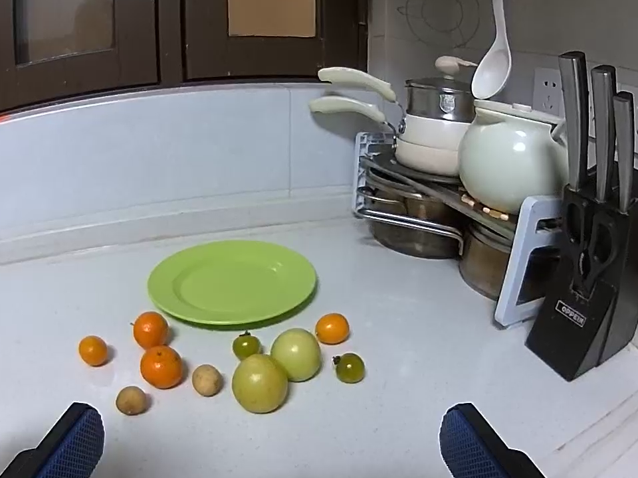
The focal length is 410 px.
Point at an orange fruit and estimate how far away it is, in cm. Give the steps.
Pixel: (161, 364)
Edge pixels: (161, 345), (161, 388)
Size in the image = 388 - 345 = 43 px
Actual size: about 4.2 cm
Depth = focal length * actual size / size in the image = 410 * 4.2 / 43 = 40.0 cm
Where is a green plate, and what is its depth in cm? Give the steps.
Pixel: (224, 283)
Edge pixels: (147, 283), (315, 283)
Size in the image = 315 - 147 = 168 px
Actual size: about 22.3 cm
Depth = focal length * actual size / size in the image = 410 * 22.3 / 168 = 54.4 cm
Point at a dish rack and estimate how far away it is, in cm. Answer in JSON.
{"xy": [537, 226], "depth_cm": 39.4}
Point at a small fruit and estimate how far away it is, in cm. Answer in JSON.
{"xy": [205, 376], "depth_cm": 37.1}
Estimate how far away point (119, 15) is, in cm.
57.1
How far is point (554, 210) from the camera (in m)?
0.382
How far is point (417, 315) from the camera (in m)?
0.493
